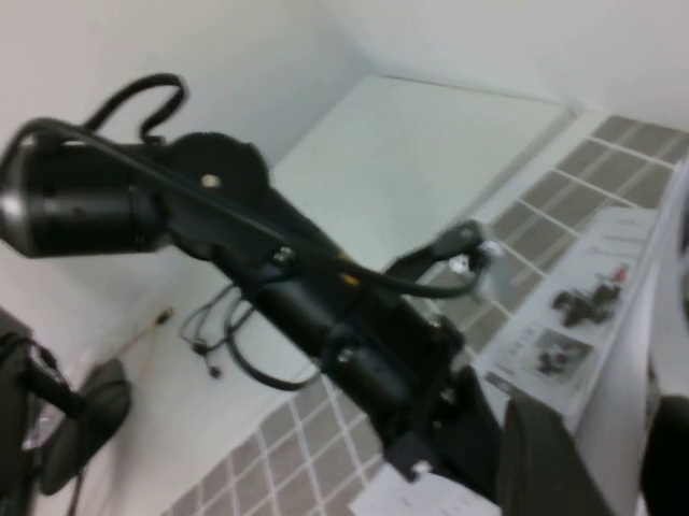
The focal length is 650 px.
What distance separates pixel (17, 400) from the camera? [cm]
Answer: 76.0 cm
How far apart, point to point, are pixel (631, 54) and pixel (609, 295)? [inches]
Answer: 7.7 in
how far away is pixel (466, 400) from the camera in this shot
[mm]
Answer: 321 mm
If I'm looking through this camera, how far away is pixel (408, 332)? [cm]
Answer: 31.8 cm
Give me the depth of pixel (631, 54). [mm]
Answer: 488 mm
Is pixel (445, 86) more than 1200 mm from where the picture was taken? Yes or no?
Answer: No
